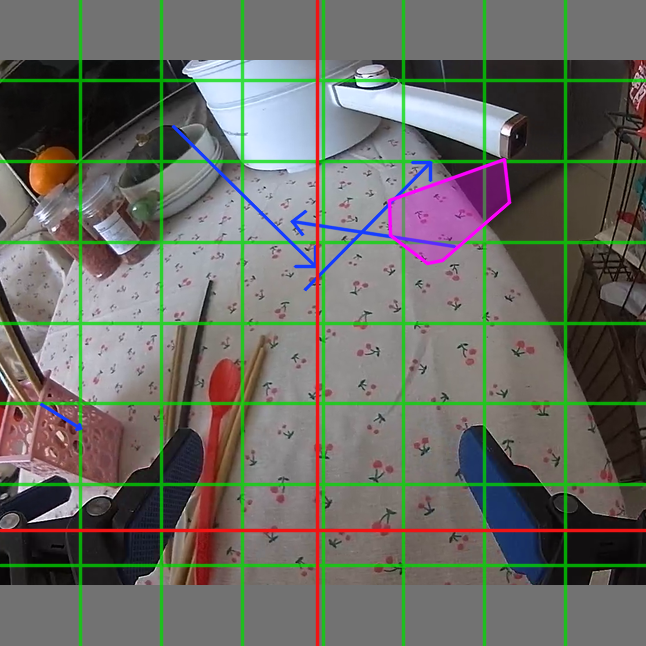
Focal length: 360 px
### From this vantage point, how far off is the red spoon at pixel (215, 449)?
24.5 centimeters

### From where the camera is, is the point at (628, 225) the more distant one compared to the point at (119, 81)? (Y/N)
N

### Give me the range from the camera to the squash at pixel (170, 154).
42.1 centimeters

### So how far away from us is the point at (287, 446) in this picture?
24.2 centimeters

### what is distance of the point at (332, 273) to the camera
32.0 centimeters

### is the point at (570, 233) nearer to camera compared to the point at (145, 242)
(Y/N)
N

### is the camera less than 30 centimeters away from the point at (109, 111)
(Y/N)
N

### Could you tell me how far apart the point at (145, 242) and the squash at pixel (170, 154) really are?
12.5 centimeters

